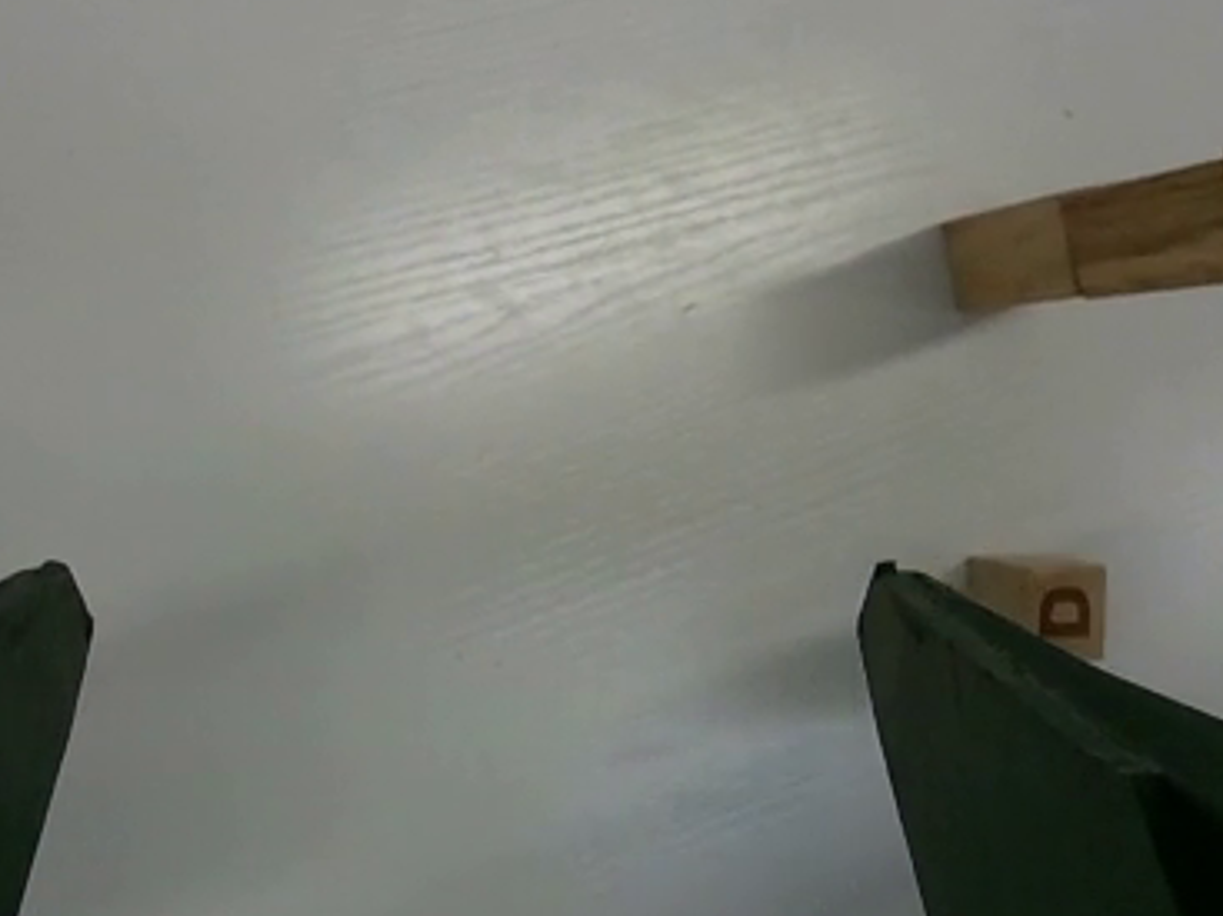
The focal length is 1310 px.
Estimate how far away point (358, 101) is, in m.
0.37
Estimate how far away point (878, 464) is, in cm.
41.0
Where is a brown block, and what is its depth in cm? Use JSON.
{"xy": [1154, 234], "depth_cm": 32.6}
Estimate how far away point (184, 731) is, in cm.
35.8
